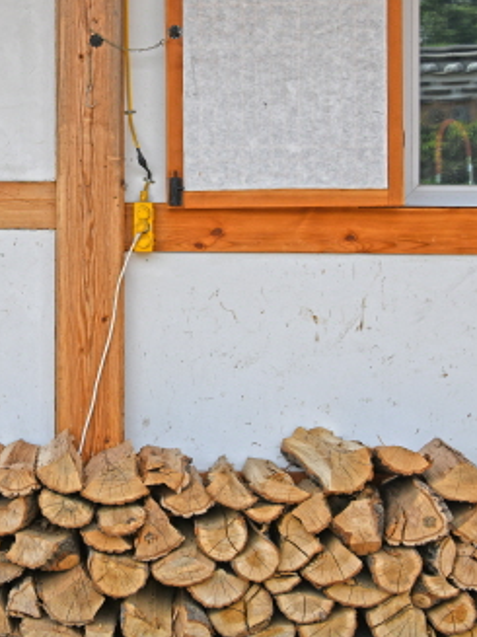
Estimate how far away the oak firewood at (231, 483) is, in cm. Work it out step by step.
Edge pixels: (211, 467), (244, 510)
Actual size ≈ 20.8 cm
Size in the image = √((244 − 211)² + (510 − 467)²) = 54 px
Focal length ≈ 960 px
Distance from the camera = focal length × actual size / size in the image = 960 × 20.8 / 54 = 369.8 cm
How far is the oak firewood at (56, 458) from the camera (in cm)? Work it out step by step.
Edge pixels: (64, 430), (64, 494)
Actual size ≈ 23.8 cm
Size in the image = 494 − 430 = 64 px
Distance from the camera = focal length × actual size / size in the image = 960 × 23.8 / 64 = 357.0 cm
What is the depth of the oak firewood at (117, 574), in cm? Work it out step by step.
Edge pixels: (88, 573), (149, 573)
Actual size ≈ 22.2 cm
Size in the image = 149 − 88 = 61 px
Distance from the camera = focal length × actual size / size in the image = 960 × 22.2 / 61 = 349.4 cm
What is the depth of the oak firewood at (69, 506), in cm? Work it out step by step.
Edge pixels: (37, 502), (93, 516)
Actual size ≈ 21.3 cm
Size in the image = √((93 − 37)² + (516 − 502)²) = 58 px
Distance from the camera = focal length × actual size / size in the image = 960 × 21.3 / 58 = 352.6 cm
